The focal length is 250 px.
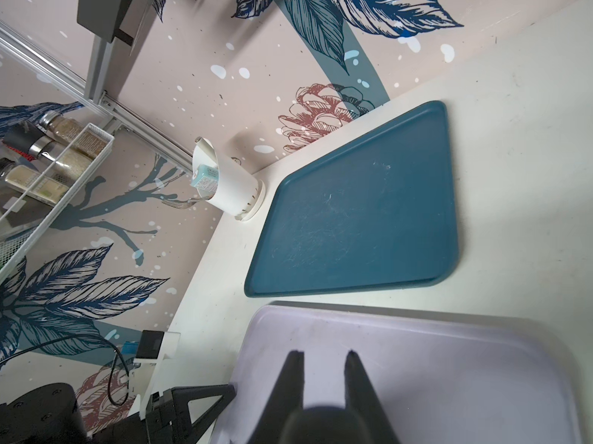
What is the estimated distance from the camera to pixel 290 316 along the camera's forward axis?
0.377m

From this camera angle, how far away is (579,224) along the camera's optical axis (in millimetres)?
182

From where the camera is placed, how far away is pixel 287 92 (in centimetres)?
55.2

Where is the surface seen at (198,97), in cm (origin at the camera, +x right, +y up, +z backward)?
(-23.5, 28.4, -64.7)

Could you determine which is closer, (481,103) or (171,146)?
(481,103)

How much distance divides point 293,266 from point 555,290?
1.050ft

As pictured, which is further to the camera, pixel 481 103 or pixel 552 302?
pixel 481 103

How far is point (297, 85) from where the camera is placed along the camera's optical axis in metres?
0.528

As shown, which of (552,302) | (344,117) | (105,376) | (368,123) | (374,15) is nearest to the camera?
(552,302)

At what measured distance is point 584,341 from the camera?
0.505ft

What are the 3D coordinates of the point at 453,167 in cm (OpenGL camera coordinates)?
(19.2, 6.2, -29.1)

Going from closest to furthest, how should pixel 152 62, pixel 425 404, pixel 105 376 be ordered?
pixel 425 404
pixel 152 62
pixel 105 376

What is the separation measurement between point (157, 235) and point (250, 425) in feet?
1.986

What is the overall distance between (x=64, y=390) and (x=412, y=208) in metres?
0.422

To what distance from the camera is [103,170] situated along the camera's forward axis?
732 millimetres

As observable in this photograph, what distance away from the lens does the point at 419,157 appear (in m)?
0.334

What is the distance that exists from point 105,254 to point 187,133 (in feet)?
1.207

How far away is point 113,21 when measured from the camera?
34.4cm

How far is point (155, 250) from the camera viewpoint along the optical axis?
0.784 m

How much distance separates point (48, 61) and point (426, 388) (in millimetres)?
959

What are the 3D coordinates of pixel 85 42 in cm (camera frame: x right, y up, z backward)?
(-45.7, 36.8, -60.4)

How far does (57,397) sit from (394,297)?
0.356 metres

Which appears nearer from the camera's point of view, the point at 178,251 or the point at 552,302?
the point at 552,302
